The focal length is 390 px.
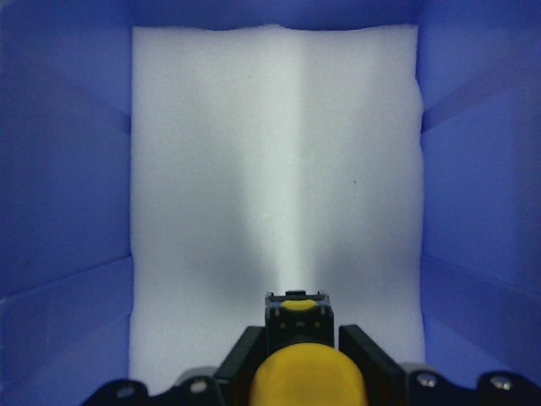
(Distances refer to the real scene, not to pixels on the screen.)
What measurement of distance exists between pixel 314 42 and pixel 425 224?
12.5 centimetres

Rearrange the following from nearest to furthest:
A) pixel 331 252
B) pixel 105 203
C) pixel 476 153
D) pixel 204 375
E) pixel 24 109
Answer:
pixel 204 375 < pixel 24 109 < pixel 476 153 < pixel 105 203 < pixel 331 252

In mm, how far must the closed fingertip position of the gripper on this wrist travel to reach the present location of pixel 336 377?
40

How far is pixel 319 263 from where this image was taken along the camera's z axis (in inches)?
9.10

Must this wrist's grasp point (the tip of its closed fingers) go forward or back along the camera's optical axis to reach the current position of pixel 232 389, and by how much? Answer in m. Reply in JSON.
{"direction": "back", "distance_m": 0.050}

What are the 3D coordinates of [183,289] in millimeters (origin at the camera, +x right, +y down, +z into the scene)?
(-53, 51, 232)

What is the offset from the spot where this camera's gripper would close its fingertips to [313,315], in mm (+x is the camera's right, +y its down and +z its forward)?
(4, -13, -4)

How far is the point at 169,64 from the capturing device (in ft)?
0.77

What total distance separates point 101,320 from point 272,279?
3.68 inches

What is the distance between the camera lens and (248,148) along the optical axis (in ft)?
0.76

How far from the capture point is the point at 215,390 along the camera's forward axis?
4.24 inches

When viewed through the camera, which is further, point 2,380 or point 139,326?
point 139,326

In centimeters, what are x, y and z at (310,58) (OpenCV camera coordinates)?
(2.3, -8.6, 23.3)

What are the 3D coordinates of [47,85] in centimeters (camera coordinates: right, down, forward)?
(-8.8, -4.6, 15.4)

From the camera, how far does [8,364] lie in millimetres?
130

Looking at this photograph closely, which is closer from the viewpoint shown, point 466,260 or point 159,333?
point 466,260

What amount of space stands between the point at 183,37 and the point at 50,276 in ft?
0.51

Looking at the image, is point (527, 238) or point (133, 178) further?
point (133, 178)

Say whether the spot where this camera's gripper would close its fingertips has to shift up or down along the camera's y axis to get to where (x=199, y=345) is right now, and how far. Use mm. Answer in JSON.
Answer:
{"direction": "down", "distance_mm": 26}

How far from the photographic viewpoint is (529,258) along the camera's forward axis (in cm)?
13.9

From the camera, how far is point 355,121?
0.23 meters

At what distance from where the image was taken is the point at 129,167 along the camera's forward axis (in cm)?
23.2

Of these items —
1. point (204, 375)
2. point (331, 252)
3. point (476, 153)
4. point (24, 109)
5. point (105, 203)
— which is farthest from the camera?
point (331, 252)

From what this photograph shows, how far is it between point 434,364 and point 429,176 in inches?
4.08

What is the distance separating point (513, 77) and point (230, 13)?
15.5 centimetres

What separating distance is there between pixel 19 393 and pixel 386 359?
125 mm

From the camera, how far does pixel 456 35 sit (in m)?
0.19
